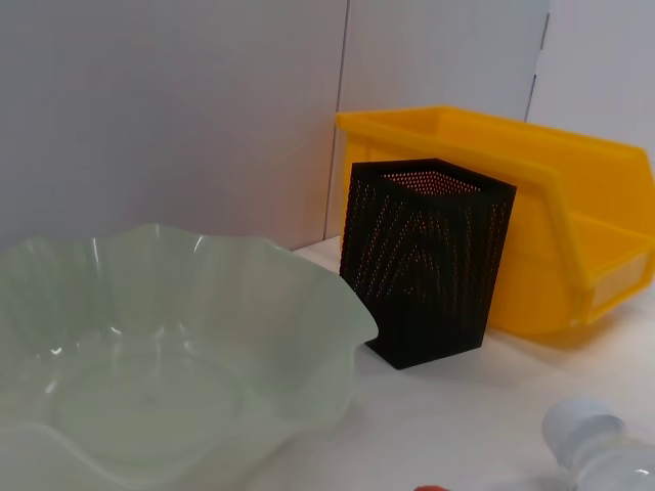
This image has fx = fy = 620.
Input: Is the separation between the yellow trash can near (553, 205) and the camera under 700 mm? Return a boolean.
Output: true
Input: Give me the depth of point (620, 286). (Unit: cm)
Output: 43.4 cm
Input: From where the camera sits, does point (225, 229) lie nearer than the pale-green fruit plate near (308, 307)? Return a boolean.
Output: false
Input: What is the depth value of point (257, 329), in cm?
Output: 36.9 cm
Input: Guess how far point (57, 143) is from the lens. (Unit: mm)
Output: 349 mm
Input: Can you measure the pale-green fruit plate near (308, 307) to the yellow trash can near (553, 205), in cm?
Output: 15.8 cm
